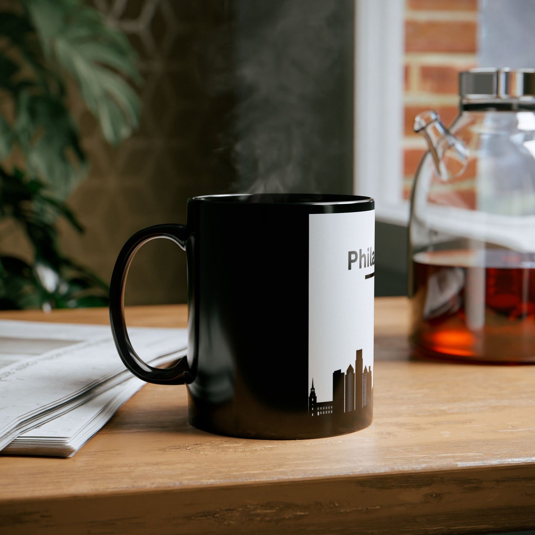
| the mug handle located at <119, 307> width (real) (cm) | 3.8 |
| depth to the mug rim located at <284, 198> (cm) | 46.4 |
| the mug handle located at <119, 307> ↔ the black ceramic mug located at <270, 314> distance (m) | 0.068 |
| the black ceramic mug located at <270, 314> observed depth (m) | 0.402 |
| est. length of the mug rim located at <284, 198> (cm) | 8.3 |
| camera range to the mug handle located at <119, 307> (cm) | 42.7 |
